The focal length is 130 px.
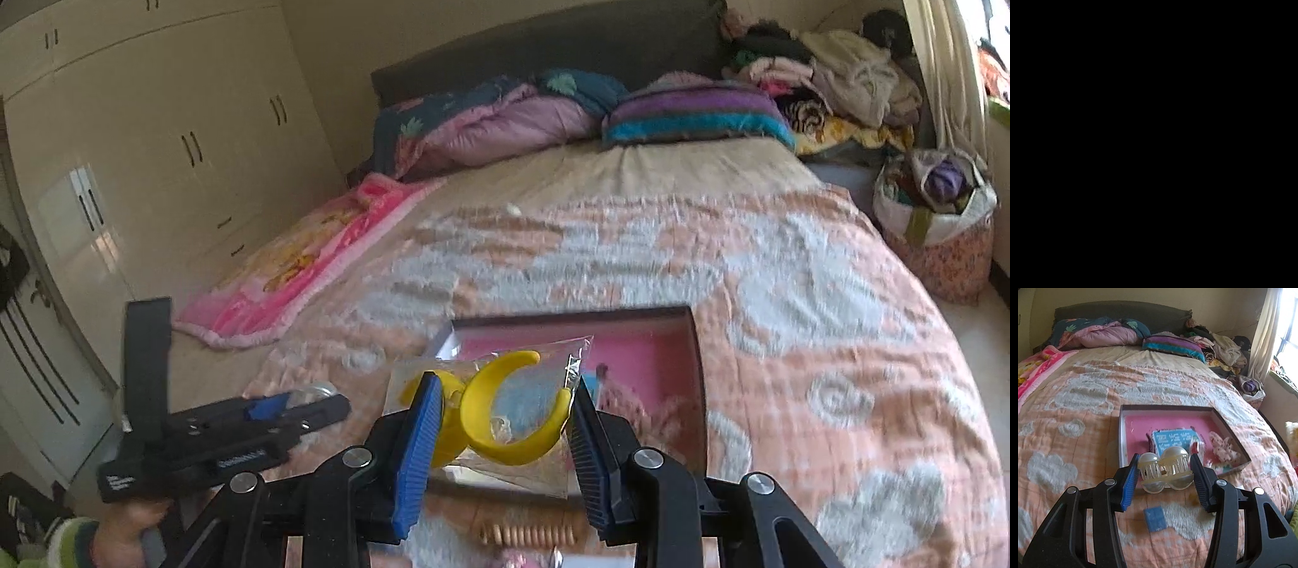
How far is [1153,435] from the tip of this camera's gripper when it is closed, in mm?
201

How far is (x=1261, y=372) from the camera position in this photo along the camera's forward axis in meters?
1.309

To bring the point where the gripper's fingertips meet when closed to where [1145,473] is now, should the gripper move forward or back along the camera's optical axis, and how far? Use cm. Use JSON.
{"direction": "back", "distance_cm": 3.1}

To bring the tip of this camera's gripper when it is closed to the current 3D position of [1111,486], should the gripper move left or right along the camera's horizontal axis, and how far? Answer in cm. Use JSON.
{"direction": "left", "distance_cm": 3.5}

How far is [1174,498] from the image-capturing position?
0.226 metres

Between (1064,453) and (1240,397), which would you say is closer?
(1064,453)

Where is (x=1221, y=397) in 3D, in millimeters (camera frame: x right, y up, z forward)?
(316, 153, 594)

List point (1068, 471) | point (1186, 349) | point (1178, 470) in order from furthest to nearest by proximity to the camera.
1. point (1186, 349)
2. point (1068, 471)
3. point (1178, 470)

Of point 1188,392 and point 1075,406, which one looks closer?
point 1075,406

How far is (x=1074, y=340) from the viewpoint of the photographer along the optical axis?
2.626 ft

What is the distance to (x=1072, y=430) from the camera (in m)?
0.289

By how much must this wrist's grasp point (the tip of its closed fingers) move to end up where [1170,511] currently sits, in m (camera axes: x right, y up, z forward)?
(0.015, -0.121, 0.076)

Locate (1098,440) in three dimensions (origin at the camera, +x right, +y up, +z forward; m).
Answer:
(-0.138, -0.029, 0.287)

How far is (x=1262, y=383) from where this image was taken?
52.55 inches

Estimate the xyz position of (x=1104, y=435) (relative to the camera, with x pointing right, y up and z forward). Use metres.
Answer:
(-0.129, -0.017, 0.301)

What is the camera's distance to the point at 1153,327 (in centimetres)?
149.3

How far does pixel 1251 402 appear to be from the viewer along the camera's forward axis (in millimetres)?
1259

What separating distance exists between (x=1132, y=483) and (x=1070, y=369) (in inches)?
28.94

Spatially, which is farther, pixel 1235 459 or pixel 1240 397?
pixel 1240 397

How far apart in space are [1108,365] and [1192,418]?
19.36 inches

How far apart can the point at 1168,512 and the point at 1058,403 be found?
1.477ft

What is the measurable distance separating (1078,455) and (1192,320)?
216.5cm

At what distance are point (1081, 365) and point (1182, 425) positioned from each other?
2.139ft

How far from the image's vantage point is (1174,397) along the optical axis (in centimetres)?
48.9

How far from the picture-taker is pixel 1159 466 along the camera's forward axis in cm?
10.3

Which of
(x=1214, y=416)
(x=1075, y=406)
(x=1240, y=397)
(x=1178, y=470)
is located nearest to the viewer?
(x=1178, y=470)

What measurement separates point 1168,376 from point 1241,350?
5.555 ft
